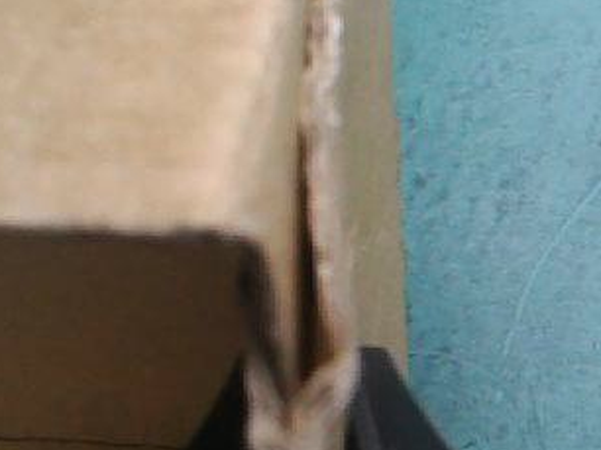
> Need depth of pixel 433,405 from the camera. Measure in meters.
0.244m
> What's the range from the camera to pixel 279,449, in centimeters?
8.1cm
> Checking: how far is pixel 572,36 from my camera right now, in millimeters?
266mm
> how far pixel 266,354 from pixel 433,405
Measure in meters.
0.171m
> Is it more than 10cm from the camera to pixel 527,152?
yes
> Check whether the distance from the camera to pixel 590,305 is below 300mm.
yes
